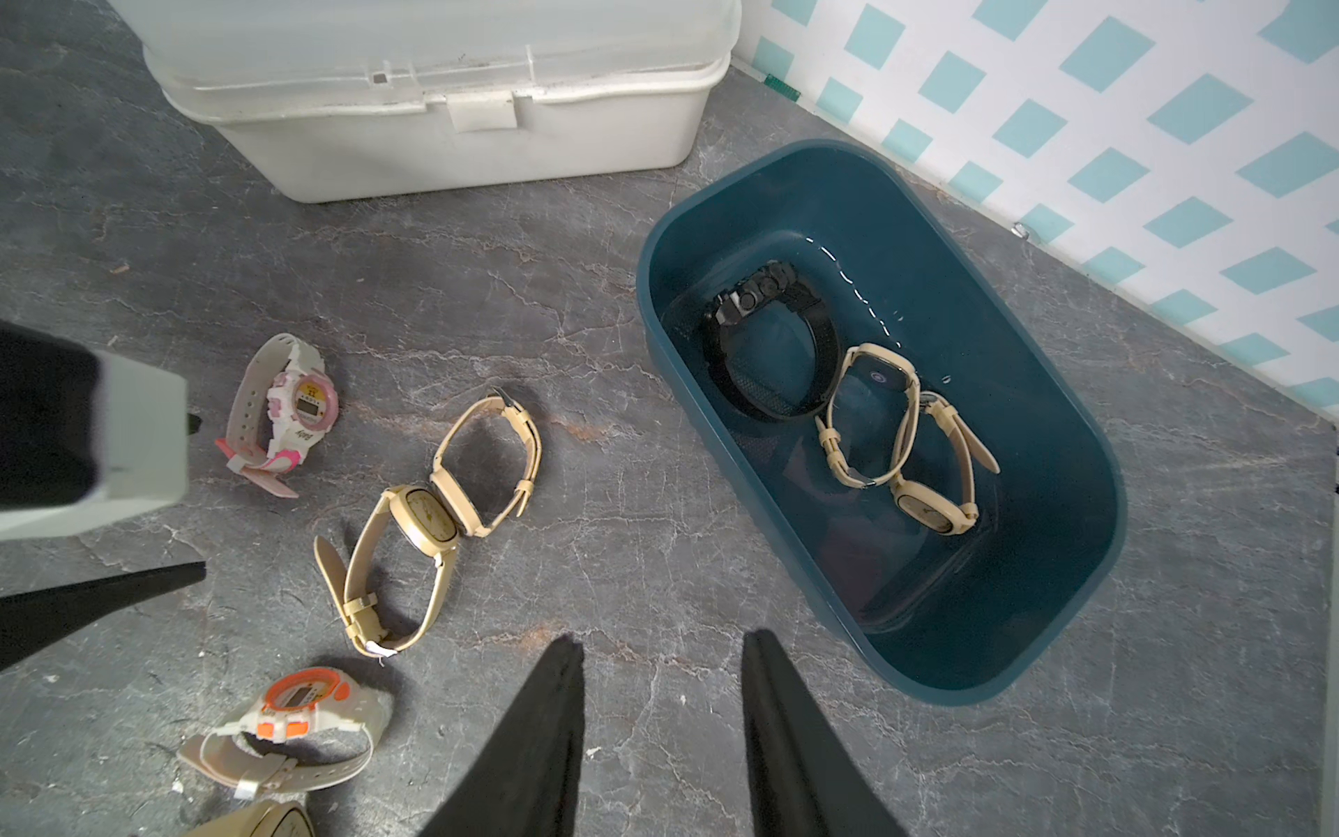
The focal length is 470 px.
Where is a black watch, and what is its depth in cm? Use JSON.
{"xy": [774, 283], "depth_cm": 24.8}
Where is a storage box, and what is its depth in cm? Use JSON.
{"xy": [365, 100], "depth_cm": 21.5}
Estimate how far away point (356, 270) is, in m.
0.267
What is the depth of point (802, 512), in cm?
26.4
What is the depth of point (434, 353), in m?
0.261
